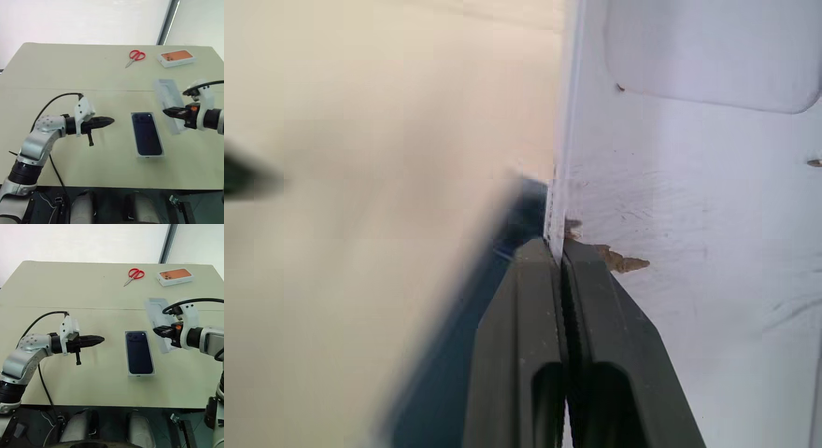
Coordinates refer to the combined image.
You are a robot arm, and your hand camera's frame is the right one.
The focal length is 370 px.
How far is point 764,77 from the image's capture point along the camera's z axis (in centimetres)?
13.6

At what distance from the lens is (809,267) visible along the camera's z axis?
127 millimetres

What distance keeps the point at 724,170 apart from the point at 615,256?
51mm

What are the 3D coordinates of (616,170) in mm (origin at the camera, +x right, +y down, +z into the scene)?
(32, -17, 118)

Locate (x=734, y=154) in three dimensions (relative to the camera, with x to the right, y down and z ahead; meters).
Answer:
(0.076, -0.024, 0.128)

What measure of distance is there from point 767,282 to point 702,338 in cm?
3.0

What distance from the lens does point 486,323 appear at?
6.5 centimetres

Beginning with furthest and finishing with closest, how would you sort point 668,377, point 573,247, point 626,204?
1. point 626,204
2. point 573,247
3. point 668,377

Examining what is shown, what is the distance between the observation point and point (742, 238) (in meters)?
0.124

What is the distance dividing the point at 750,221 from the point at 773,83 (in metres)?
0.055

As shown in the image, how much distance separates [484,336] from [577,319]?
0.054 feet

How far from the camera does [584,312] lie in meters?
0.065

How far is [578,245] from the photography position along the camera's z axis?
0.084 m

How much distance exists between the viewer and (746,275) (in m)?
0.123

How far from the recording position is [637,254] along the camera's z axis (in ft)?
0.381

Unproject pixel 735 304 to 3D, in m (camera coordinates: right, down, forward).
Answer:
(0.073, 0.027, 0.122)

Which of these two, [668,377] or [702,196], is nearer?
[668,377]

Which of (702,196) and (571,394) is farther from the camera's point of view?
(702,196)

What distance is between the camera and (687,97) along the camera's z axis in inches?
4.96

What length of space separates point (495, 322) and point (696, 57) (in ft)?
0.396

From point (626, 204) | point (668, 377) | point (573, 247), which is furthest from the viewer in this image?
point (626, 204)

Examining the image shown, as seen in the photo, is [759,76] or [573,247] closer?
[573,247]
